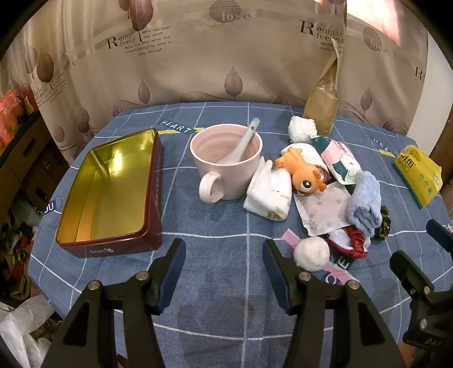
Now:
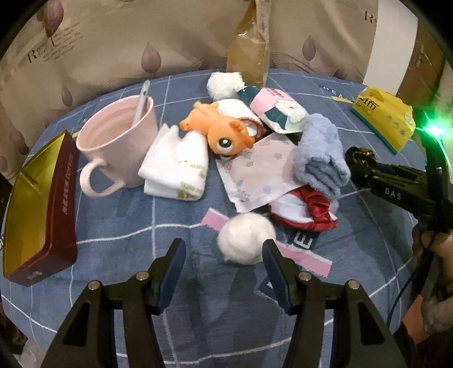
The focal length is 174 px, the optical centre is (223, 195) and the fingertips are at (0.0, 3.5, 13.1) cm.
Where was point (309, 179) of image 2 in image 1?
[355, 221]
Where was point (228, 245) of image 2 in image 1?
[302, 255]
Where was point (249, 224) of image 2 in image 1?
[317, 244]
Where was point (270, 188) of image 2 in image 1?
[331, 223]
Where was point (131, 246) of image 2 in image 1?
[225, 246]
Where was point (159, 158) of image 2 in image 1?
[262, 185]
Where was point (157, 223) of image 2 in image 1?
[251, 232]
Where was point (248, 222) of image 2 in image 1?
[316, 243]
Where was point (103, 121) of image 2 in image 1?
[208, 138]
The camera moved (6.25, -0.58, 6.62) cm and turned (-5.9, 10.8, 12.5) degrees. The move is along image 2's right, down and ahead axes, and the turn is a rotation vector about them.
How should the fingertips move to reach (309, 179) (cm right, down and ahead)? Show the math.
Same point in image 1: (355, 221)
Lens distortion: too large to triangulate
Depth by eye ≈ 14.0 cm
Right of the camera ≈ 7.6 cm
Down from the camera ≈ -1.4 cm
From the fingertips = (right, down, depth) - fingertips = (7.6, -1.4, 14.0) - (0.0, 3.5, 13.1) = (7.6, -4.9, 0.9) cm
Between the fingers? no
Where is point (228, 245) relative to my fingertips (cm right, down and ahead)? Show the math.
Same point in image 1: (302, 255)
Lens distortion: too large to triangulate
Depth by eye ≈ 12.6 cm
Right of the camera = (x - centre x) × depth / focal length = (228 - 223) × 12.6 / 174 = 0.4 cm
Down from the camera = (y - centre y) × depth / focal length = (245 - 195) × 12.6 / 174 = 3.6 cm
From the fingertips = (right, down, depth) - fingertips = (0.4, 3.6, 12.6) - (0.0, 3.5, 13.1) = (0.4, 0.1, -0.5) cm
Between the fingers? yes
